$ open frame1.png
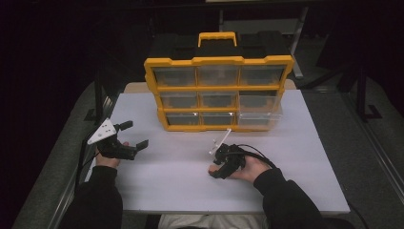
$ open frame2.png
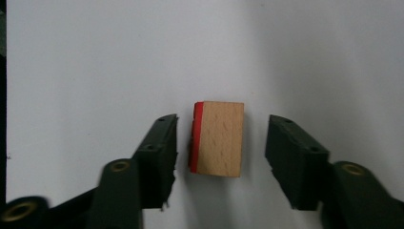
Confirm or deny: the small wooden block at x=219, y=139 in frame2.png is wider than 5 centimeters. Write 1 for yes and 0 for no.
0
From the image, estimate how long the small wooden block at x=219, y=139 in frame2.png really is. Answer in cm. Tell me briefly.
The longest visible dimension of the small wooden block at x=219, y=139 in frame2.png is 3.5 centimeters.
